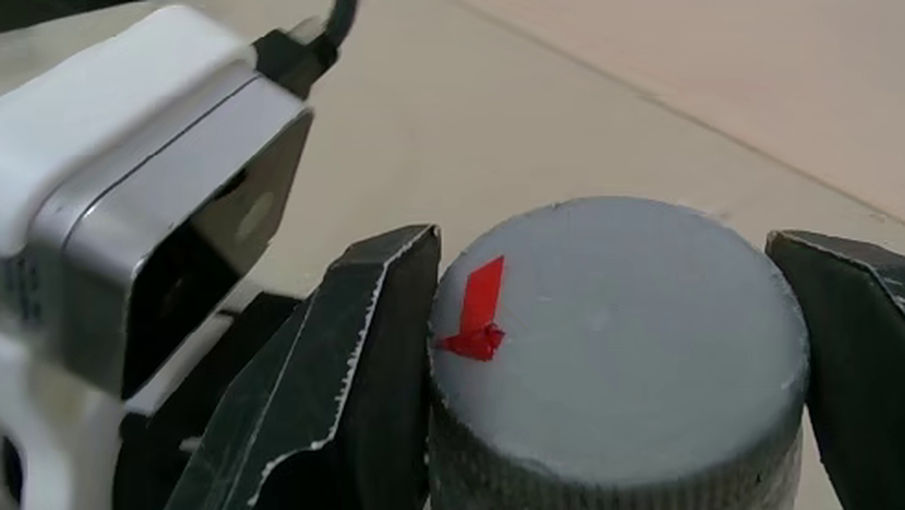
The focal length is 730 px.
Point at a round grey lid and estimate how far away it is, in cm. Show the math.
Location: (639, 368)
Opposite edges: (431, 357), (807, 352)
Apparent size = √((807 − 431)² + (357 − 352)²) = 376 px
Actual size ≈ 4.3 cm
Depth = focal length × actual size ÷ apparent size = 730 × 4.3 ÷ 376 = 8.3 cm
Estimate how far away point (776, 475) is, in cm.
7.8
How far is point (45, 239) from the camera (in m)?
0.083
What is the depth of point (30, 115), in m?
0.088
